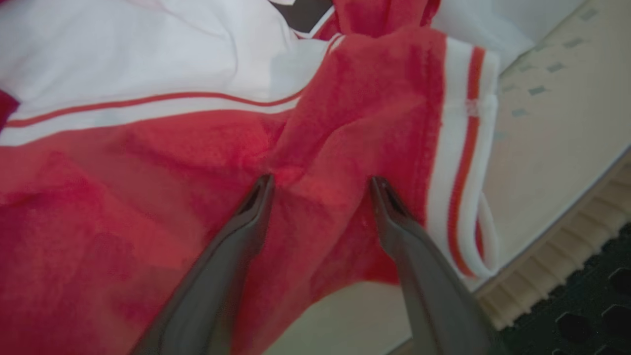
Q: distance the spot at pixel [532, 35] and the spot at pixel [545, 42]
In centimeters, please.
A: 0.7
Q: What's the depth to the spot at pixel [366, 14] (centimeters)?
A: 12.5
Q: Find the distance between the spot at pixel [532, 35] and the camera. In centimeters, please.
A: 12.1
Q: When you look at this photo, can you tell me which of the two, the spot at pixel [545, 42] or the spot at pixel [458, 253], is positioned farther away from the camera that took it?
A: spot at pixel [545, 42]
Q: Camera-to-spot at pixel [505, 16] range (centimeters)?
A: 12.3
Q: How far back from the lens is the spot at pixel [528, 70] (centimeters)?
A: 12.1
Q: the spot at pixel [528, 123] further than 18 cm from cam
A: No.
